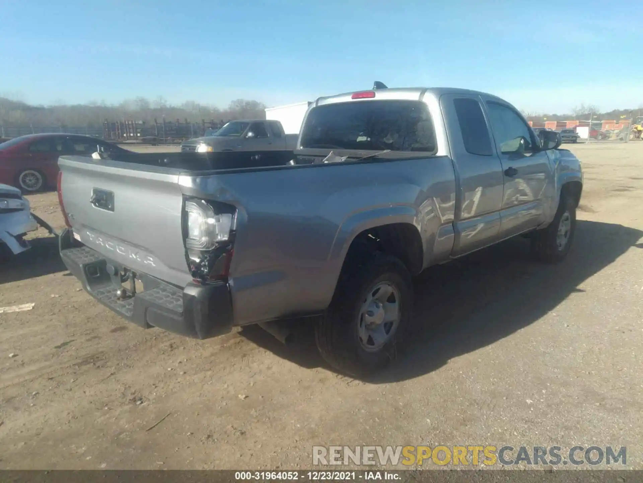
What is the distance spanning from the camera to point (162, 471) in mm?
2527

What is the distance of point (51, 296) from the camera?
4.93 m

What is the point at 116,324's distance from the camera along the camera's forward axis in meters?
4.22

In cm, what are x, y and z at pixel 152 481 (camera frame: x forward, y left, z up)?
(245, 87, -122)

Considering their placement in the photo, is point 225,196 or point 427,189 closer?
point 225,196

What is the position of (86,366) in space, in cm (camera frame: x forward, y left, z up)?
(355, 173, -92)

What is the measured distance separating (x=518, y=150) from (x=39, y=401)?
185 inches

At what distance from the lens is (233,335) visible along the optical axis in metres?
4.07

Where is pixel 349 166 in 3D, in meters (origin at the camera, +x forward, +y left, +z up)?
(3.11, -0.18, 0.48)

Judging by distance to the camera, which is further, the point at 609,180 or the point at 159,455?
the point at 609,180

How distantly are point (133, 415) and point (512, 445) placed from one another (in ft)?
7.48

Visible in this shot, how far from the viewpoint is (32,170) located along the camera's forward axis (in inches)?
462

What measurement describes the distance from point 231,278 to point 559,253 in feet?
16.2

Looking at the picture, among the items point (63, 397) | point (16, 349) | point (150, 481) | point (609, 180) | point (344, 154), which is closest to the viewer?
point (150, 481)

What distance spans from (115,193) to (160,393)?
1357 mm

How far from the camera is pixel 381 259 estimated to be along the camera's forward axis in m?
3.36

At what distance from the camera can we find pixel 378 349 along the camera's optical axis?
3.51 m

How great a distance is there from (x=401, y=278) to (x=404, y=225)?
1.31ft

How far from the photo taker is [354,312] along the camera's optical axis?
3.20 m

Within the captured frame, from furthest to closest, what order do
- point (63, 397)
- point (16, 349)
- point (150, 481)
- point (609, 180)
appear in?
point (609, 180) > point (16, 349) > point (63, 397) > point (150, 481)

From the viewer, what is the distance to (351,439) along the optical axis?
2793 mm

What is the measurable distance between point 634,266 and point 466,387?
4.01 metres

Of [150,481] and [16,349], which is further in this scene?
[16,349]
